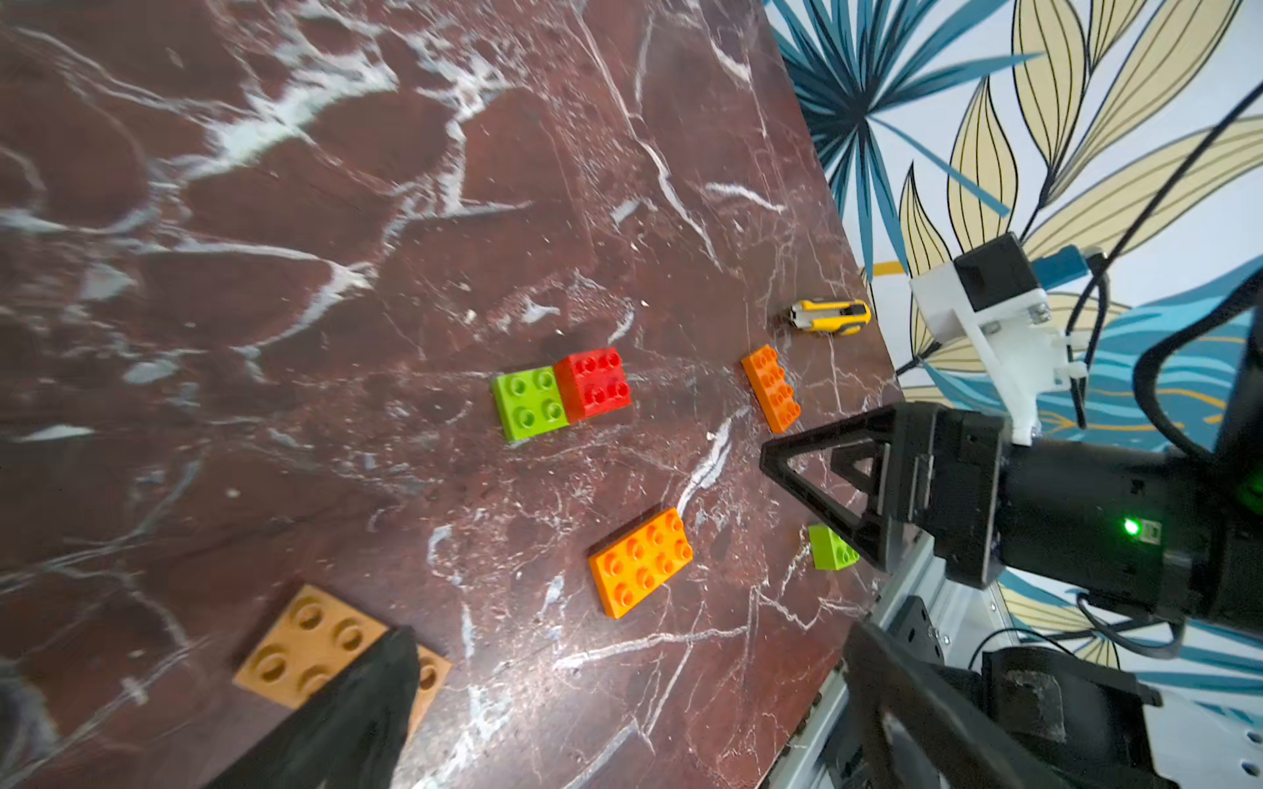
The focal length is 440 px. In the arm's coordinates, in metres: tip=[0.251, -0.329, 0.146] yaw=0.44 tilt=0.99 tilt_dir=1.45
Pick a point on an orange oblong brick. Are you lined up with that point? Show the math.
Orange oblong brick: pixel (646, 557)
Spot straight below the gripper: (441, 596)
Offset right in the image ≈ 0.108 m
Offset up in the image ≈ 0.014 m
Image right, in the arm's axes = (cos(yaw), sin(yaw)) = (cos(0.44), sin(0.44)) = (0.905, 0.426)
Image up, in the arm's axes = (-sin(yaw), cos(yaw)) = (-0.426, 0.905)
Move = offset right × image right + offset up × image up = 0.108 × (0.905, 0.426) + 0.014 × (-0.426, 0.905) = (0.092, 0.059) m
New position = tip + move = (0.251, -0.329) + (0.092, 0.059) = (0.343, -0.270) m
Length of the move = √(0.092² + 0.059²) = 0.109 m
Lined up (within 0.02 m)? 0.109 ≥ 0.02, so no
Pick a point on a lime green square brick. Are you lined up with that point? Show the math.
Lime green square brick: pixel (528, 398)
Spot straight below the gripper: (441, 596)
Offset right in the image ≈ 0.029 m
Offset up in the image ≈ 0.088 m
Image right, in the arm's axes = (cos(yaw), sin(yaw)) = (cos(0.44), sin(0.44)) = (0.905, 0.426)
Image up, in the arm's axes = (-sin(yaw), cos(yaw)) = (-0.426, 0.905)
Move = offset right × image right + offset up × image up = 0.029 × (0.905, 0.426) + 0.088 × (-0.426, 0.905) = (-0.011, 0.092) m
New position = tip + move = (0.251, -0.329) + (-0.011, 0.092) = (0.240, -0.237) m
Length of the move = √((-0.011)² + 0.092²) = 0.093 m
Lined up (within 0.02 m)? 0.093 ≥ 0.02, so no
